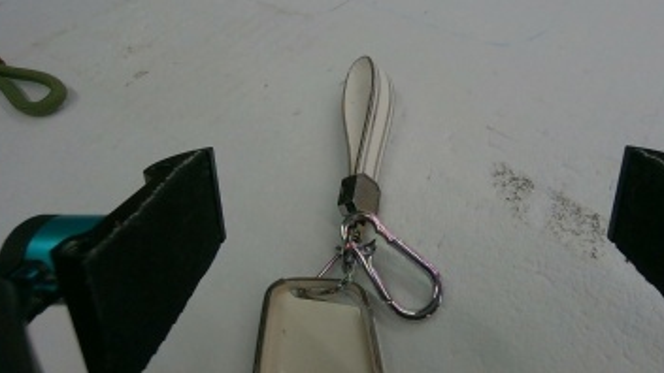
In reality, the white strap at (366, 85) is 2.2 cm wide.
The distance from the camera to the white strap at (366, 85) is 20.3 cm.
